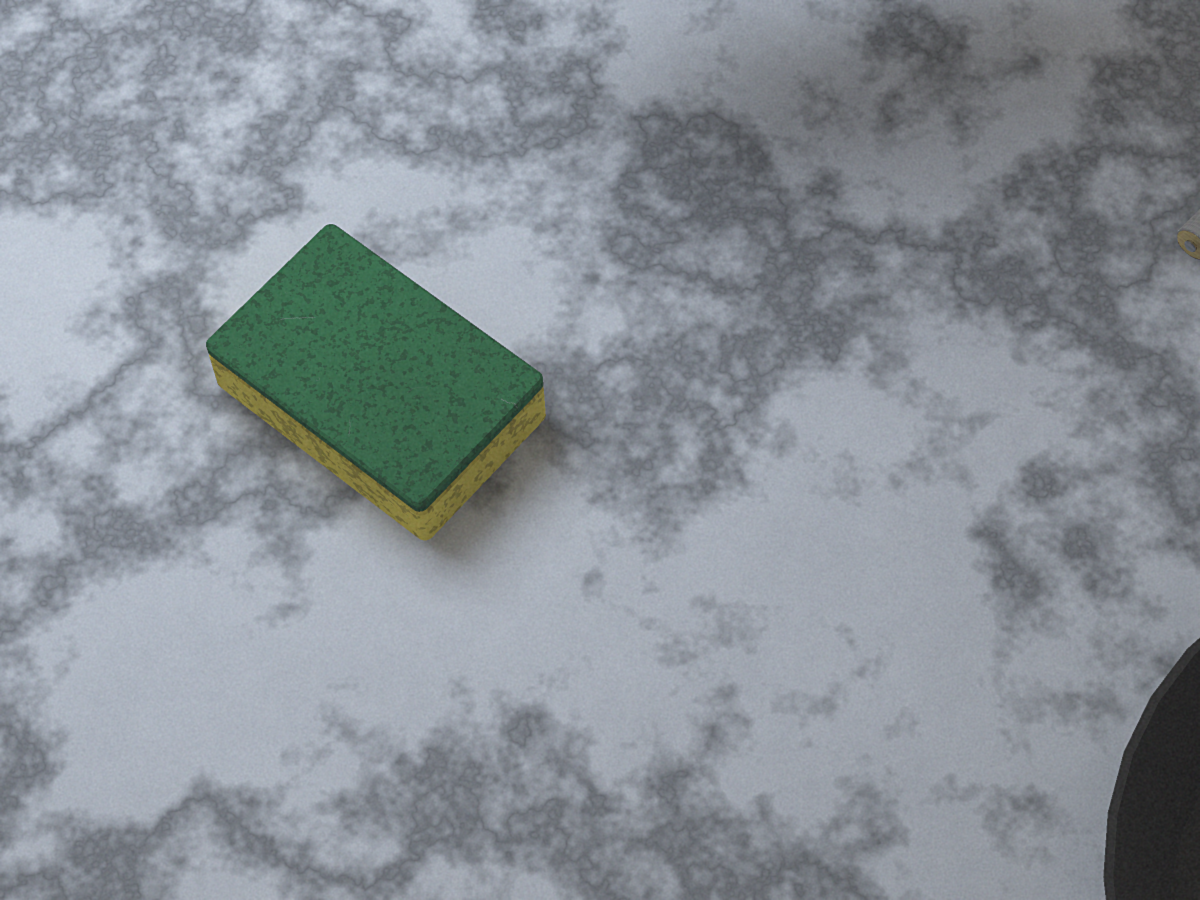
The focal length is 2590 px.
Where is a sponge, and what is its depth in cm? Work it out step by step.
Pixel: (378, 380)
Opposite edges: (260, 288), (496, 468)
Size in the image = sqrt((496 - 260)**2 + (468 - 288)**2) = 297 px
Actual size ~ 10.5 cm
Distance = focal length * actual size / size in the image = 2590 * 10.5 / 297 = 91.6 cm
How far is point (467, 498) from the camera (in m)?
0.90
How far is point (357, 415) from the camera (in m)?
0.88
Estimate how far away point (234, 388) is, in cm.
91.1
